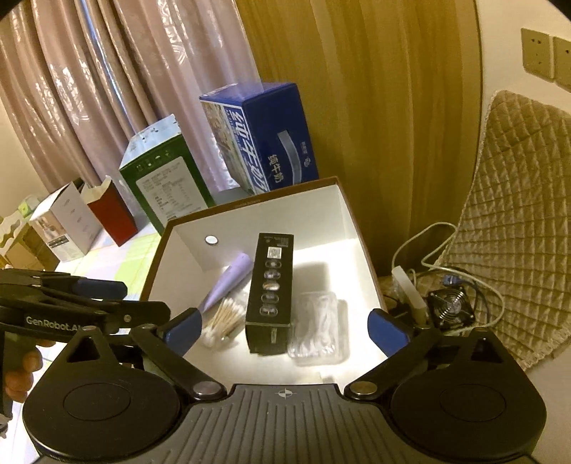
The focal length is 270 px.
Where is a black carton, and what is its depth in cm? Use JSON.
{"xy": [268, 314], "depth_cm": 25.6}
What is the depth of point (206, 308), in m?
0.35
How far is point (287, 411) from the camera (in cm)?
5.0
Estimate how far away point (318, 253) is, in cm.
40.4
